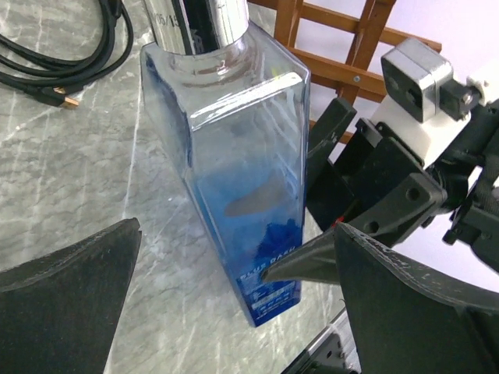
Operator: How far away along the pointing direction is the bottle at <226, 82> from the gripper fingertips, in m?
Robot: 0.026 m
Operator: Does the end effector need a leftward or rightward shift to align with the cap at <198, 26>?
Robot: Left
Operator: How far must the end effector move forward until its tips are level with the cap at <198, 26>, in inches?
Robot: 1.1 in
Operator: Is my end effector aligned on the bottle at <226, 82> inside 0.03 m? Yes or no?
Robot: No
